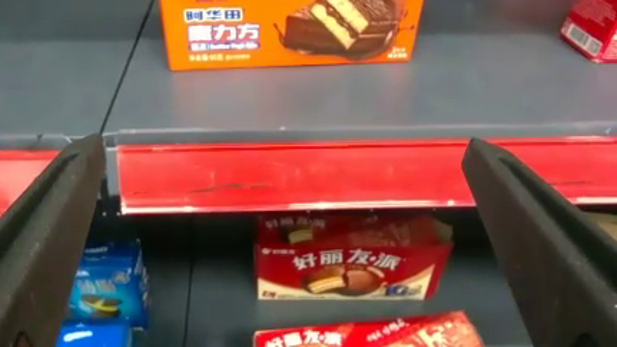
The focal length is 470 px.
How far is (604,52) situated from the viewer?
374 mm

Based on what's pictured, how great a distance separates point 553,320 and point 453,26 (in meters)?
0.391

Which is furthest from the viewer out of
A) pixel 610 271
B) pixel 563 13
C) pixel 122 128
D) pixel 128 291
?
pixel 128 291

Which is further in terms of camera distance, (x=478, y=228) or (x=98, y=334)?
(x=478, y=228)

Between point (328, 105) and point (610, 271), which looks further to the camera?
point (328, 105)

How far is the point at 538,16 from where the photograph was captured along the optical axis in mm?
465

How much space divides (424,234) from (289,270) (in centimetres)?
19.7

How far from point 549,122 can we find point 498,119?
0.028m

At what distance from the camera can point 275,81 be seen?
337mm

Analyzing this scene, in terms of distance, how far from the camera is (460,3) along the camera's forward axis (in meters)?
0.487

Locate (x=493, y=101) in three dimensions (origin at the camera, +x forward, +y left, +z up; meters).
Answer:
(0.334, -0.125, 0.050)

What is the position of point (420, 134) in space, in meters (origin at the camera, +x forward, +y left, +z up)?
(0.307, -0.070, 0.025)

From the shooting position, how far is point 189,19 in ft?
1.021

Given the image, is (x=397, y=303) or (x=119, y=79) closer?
(x=119, y=79)

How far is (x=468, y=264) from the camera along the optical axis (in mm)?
793

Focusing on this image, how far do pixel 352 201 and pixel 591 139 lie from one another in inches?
5.92

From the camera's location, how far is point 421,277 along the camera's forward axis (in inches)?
27.86

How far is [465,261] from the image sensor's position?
79.4 cm

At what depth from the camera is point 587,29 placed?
38.4 cm

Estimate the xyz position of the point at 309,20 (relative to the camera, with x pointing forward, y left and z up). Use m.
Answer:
(0.334, 0.000, 0.109)

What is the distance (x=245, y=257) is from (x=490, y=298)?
0.382 m

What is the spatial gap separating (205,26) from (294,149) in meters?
0.112

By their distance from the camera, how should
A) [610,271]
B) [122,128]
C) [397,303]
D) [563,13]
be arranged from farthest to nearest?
[397,303]
[563,13]
[122,128]
[610,271]
